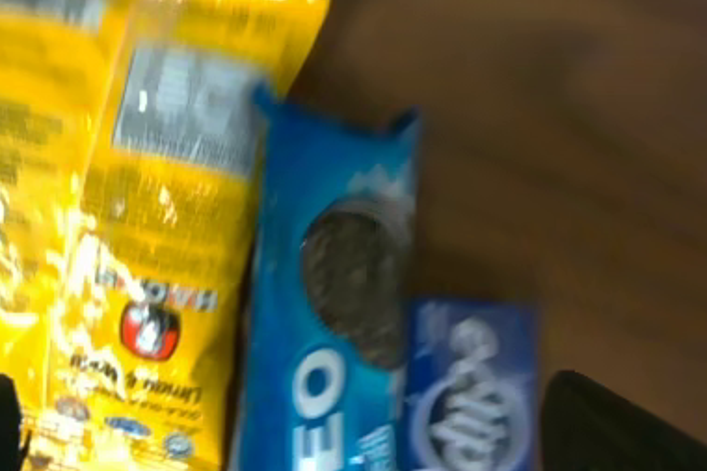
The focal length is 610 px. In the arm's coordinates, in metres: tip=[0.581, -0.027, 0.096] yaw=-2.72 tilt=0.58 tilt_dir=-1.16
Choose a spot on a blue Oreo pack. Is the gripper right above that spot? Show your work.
Blue Oreo pack: pixel (322, 352)
Where the gripper would land: (270, 368)
Offset right in the image ≈ 0.013 m
Offset up in the image ≈ 0.004 m
Image right, in the arm's axes = (cos(yaw), sin(yaw)) = (cos(-2.72), sin(-2.72)) = (-0.912, -0.409)
Image up, in the arm's axes = (-sin(yaw), cos(yaw)) = (0.409, -0.912)
Move = offset right · image right + offset up · image up = 0.013 · (-0.912, -0.409) + 0.004 · (0.409, -0.912) = (-0.010, -0.009) m
New position = tip + move = (0.581, -0.027) + (-0.010, -0.009) = (0.571, -0.036) m
Length of the move = √((-0.010)² + (-0.009)²) = 0.013 m
Lined up (within 0.02 m)? 0.013 < 0.02, so yes
